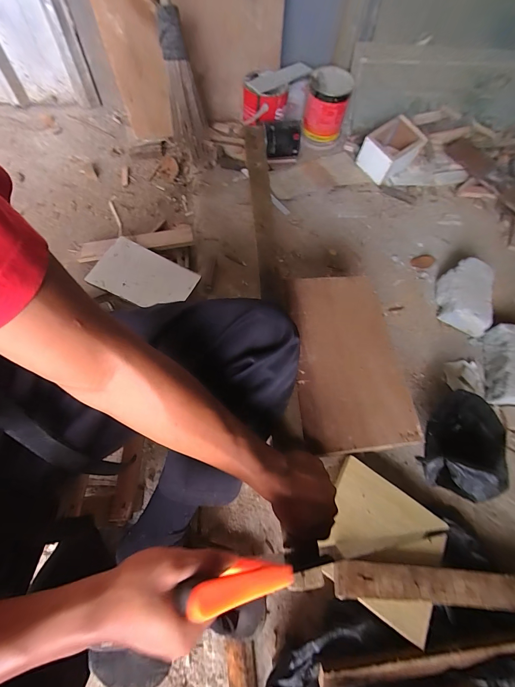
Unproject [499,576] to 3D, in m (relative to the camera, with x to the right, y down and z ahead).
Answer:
(0.444, 0.428, 0.538)

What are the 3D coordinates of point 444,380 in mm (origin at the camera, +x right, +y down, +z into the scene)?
(471, 94, 740)

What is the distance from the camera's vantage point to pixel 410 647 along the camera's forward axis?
0.478 m

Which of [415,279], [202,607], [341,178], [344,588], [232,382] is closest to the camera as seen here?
[202,607]

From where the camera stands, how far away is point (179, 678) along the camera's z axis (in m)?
0.510

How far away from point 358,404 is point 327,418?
59 millimetres

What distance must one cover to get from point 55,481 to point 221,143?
1.102 meters

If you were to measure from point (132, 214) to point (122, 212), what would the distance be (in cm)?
3.6

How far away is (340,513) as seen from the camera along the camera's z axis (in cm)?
53.8

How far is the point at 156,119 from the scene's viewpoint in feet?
3.247

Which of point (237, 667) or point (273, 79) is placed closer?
point (237, 667)

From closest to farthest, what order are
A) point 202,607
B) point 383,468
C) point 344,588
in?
point 202,607 < point 344,588 < point 383,468

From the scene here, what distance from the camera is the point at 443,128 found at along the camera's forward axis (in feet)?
3.699

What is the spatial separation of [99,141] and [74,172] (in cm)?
17.6

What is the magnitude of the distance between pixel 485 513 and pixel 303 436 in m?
0.512

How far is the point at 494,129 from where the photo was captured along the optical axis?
1.223 meters

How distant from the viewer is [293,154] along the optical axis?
3.360 feet

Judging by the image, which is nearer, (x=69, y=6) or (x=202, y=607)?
(x=202, y=607)

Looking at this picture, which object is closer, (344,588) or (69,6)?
(344,588)

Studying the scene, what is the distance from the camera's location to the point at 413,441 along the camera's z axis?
0.459 metres

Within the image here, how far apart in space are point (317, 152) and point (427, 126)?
467 mm

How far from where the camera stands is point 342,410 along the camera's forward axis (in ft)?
1.545

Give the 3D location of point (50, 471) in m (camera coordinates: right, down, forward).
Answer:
(-0.238, 0.148, 0.337)
